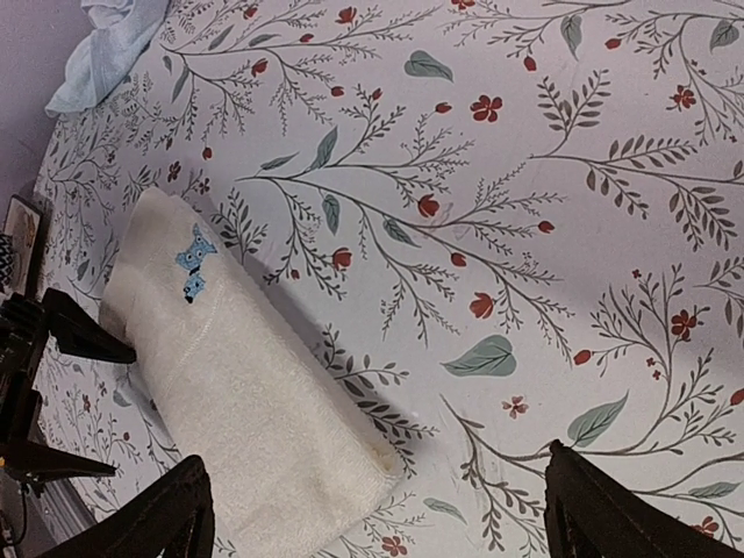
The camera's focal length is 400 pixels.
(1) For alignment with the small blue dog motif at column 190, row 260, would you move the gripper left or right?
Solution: Should be left.
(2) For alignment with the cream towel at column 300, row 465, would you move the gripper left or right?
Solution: Should be left.
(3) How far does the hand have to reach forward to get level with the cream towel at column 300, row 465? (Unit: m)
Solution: 0.069 m more.
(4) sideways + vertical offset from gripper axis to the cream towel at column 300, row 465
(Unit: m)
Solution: Go 0.040 m to the left and 0.086 m down.
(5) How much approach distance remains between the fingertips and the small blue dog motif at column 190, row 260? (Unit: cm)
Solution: Approx. 15.6 cm.
